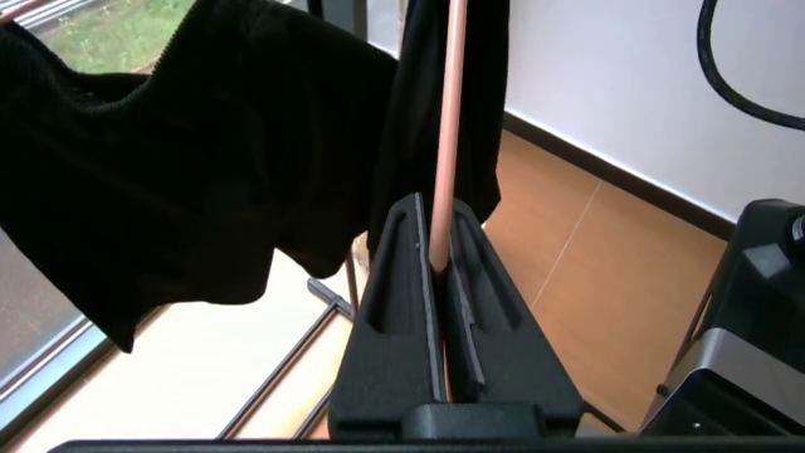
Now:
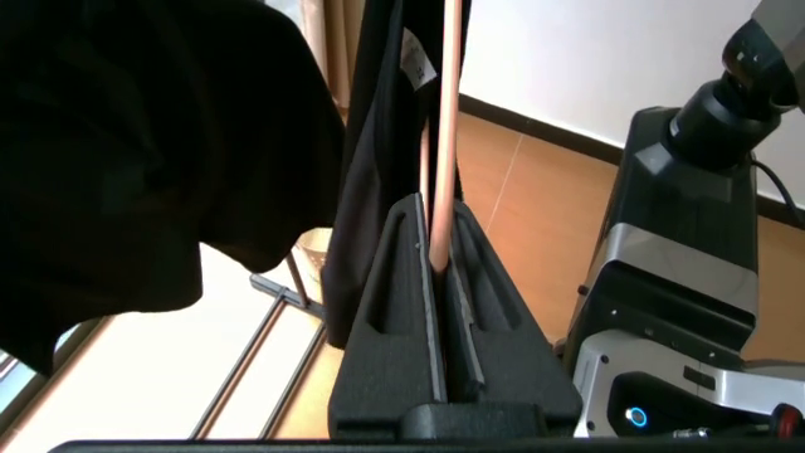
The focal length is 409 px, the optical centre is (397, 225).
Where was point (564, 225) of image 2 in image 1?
[633, 285]
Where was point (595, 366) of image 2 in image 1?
out of view
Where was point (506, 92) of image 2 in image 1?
[592, 136]
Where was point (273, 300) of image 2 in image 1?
[326, 306]
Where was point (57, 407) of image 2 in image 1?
[120, 369]
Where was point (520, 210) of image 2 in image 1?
[587, 261]
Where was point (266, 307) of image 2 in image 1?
[318, 313]
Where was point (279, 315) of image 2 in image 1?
[329, 322]
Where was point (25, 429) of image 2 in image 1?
[92, 383]
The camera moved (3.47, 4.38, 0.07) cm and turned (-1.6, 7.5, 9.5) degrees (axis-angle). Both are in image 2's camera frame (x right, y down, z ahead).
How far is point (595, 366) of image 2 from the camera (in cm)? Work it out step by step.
Match in image 1: out of view, so can't triangulate
Depth by eye: about 38.3 cm
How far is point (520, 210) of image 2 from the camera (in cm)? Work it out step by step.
Match in image 1: (587, 261)
Lens distortion: small
With the camera's turn undone = (587, 261) rotated by (1.6, -7.5, -9.5) degrees = (528, 222)
Parallax in y = 222 - 210 = 12 px
Pixels from centre = 222 - 225 = -3 px
Depth = (focal length * move down - pixels from centre * move ahead) / parallax = (409 * 4.38 - (-3) * 0.07) / 12 = (1791.42 - (-0.21)) / 12 = 1791.63 / 12 = 149.3 cm
